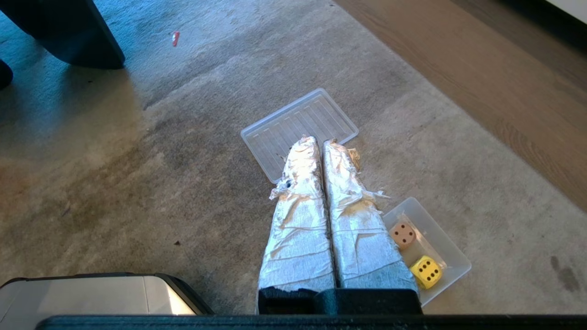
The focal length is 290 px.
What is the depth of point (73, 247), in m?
0.709
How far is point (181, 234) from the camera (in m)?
0.706
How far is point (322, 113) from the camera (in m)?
0.819
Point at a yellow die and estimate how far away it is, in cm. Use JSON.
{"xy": [425, 271], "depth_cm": 58.9}
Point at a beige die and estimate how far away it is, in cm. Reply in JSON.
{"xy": [403, 235], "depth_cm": 62.0}
